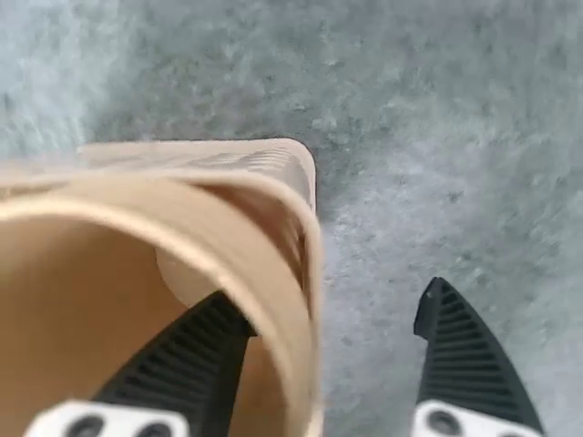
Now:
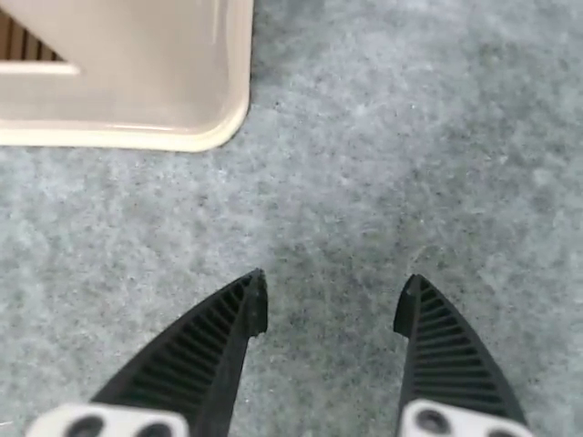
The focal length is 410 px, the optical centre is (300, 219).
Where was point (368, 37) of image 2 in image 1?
[386, 188]
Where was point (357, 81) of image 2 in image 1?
[380, 214]
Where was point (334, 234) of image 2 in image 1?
[369, 297]
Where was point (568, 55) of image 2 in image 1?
[509, 192]
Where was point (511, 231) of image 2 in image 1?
[466, 292]
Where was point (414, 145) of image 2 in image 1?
[413, 249]
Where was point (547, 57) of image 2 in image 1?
[495, 194]
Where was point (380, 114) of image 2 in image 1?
[394, 232]
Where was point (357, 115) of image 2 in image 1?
[380, 233]
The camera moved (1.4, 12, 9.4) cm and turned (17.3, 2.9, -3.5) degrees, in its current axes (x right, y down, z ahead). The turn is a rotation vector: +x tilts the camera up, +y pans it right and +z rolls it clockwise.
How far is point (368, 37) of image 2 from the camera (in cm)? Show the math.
Match in image 1: (386, 188)
Lens distortion: small
Corrected for the turn = (386, 188) rotated by (-17.3, -2.9, 3.5) degrees = (364, 318)
Parallax in y = 318 − 37 = 281 px
Pixels from centre = 318 − 219 = 99 px
Depth = (focal length × move down − pixels from centre × move ahead) ÷ parallax = (410 × 12 − 99 × 9.4) ÷ 281 = (4920 − 930.6) ÷ 281 = 3989.4 ÷ 281 = 14.2 cm
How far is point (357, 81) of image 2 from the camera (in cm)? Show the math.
Match in image 1: (380, 214)
Lens distortion: small
Corrected for the turn = (380, 214) rotated by (-17.3, -2.9, 3.5) degrees = (358, 345)
Parallax in y = 345 − 81 = 264 px
Pixels from centre = 345 − 219 = 126 px
Depth = (focal length × move down − pixels from centre × move ahead) ÷ parallax = (410 × 12 − 126 × 9.4) ÷ 264 = (4920 − 1184.4) ÷ 264 = 3735.6 ÷ 264 = 14.2 cm
